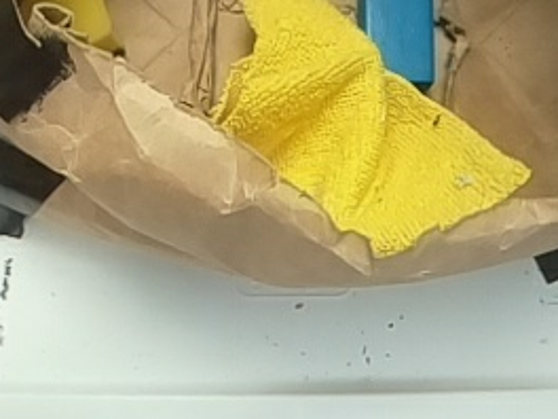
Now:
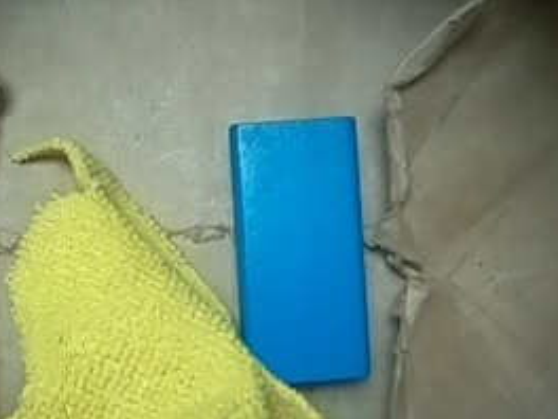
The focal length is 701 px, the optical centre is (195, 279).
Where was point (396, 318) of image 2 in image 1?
[450, 54]
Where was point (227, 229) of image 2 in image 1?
[352, 7]
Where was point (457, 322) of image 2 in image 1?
[486, 68]
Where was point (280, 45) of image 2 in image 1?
out of view
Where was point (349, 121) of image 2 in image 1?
out of view
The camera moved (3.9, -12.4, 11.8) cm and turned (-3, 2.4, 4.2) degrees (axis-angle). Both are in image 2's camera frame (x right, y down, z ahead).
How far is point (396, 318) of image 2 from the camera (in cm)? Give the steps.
In image 1: (450, 54)
Lens distortion: small
Without the rotation = (450, 54) rotated by (3, -2.4, -4.2) degrees = (403, -1)
Disparity in y = -1 - 318 = -319 px
Pixels from centre = -1 - 279 = -280 px
Depth = (focal length × move down - pixels from centre × move ahead) / disparity = (701 × (-12.4) - (-280) × 11.8) / (-319) = (-8692.4 - (-3304)) / (-319) = -5388.4 / (-319) = 16.9 cm
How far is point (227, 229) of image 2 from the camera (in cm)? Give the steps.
In image 1: (352, 7)
Lens distortion: small
Without the rotation = (352, 7) rotated by (3, -2.4, -4.2) degrees = (303, -44)
Disparity in y = -44 - 229 = -273 px
Pixels from centre = -44 - 279 = -323 px
Depth = (focal length × move down - pixels from centre × move ahead) / disparity = (701 × (-12.4) - (-323) × 11.8) / (-273) = (-8692.4 - (-3811.4)) / (-273) = -4881 / (-273) = 17.9 cm
